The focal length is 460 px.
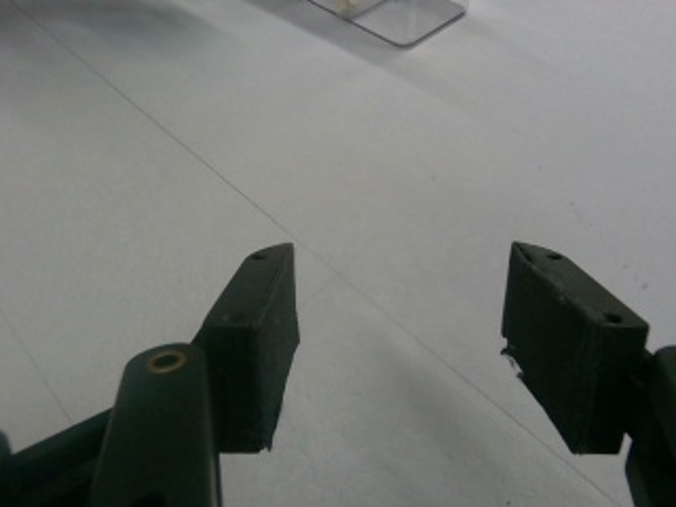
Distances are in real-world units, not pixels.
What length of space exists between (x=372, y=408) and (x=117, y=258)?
0.361 feet

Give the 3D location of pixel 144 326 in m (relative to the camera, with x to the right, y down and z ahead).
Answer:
(-0.065, 0.025, 0.158)

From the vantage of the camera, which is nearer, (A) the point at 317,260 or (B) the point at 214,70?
(A) the point at 317,260

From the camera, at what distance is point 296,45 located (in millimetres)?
252

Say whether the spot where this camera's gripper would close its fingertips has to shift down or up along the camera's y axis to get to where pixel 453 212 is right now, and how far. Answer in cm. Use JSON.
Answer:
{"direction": "up", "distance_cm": 2.3}

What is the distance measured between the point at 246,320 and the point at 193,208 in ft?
0.419

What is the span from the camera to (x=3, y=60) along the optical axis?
0.843 feet

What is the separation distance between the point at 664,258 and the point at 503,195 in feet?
0.204

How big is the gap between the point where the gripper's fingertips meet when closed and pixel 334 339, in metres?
0.048

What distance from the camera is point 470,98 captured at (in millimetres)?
219

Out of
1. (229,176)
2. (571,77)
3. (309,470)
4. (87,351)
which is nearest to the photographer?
(309,470)

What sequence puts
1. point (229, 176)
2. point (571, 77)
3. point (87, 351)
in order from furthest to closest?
point (571, 77) → point (229, 176) → point (87, 351)

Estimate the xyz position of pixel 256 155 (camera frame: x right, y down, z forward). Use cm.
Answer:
(-3.5, -4.3, 20.4)

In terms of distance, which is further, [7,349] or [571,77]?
[571,77]

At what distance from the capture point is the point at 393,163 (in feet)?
0.644

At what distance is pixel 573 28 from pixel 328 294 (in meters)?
0.214

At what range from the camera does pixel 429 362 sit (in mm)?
145

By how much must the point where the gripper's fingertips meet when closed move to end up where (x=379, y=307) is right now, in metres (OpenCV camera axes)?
(0.000, 0.012, 0.046)

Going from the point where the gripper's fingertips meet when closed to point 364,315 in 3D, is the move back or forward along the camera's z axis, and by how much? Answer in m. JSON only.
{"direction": "forward", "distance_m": 0.044}

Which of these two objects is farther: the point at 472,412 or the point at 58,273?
the point at 58,273

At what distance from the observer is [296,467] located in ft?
0.427

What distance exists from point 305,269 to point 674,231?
14.1cm

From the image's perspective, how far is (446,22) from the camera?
25.4 centimetres

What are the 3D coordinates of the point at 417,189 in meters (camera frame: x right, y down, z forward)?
(0.033, -0.026, 0.187)

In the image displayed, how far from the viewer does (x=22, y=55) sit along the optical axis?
0.259m

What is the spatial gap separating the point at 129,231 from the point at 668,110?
24.5 centimetres

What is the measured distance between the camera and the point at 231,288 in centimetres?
8.2
